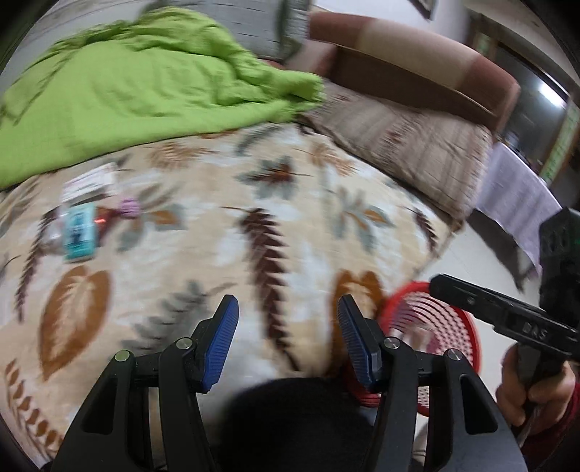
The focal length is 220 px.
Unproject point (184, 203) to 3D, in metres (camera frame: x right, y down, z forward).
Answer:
(-0.162, -0.058, 0.314)

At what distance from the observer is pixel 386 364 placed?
0.214 ft

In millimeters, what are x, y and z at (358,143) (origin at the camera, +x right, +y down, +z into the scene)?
(196, -277, 566)

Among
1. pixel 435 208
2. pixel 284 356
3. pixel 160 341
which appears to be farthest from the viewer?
pixel 435 208

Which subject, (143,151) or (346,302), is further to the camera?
(143,151)

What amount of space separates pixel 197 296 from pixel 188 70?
25.69 inches

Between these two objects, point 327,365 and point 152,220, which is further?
point 152,220

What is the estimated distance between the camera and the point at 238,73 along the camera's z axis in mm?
545

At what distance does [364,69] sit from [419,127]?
381 millimetres

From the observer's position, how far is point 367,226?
37.2 cm

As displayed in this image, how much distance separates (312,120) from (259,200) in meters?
0.430

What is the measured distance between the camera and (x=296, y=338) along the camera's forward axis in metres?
0.224

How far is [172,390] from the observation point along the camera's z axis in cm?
4.9

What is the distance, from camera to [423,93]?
0.528 meters

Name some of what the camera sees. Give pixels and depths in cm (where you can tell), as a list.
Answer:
- trash [82,221]
- bed [290,217]: 34.0 cm

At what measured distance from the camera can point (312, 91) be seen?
1.926 ft

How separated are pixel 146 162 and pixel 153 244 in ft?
0.777

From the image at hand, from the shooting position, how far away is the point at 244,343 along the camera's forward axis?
0.671ft
